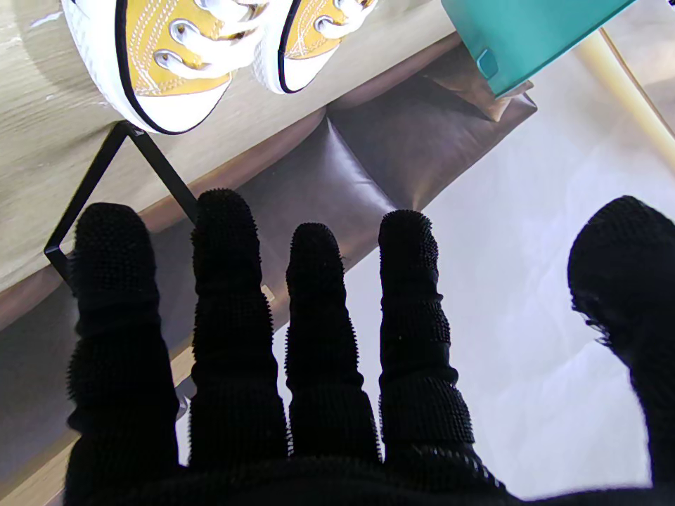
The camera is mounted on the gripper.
1. the camera and the spot at (453, 173) more than 100 centimetres apart? (yes/no)
no
2. the camera and the spot at (500, 228) more than 80 centimetres apart? (yes/no)
no
3. the camera and the spot at (480, 311) more than 42 centimetres apart? (yes/no)
yes
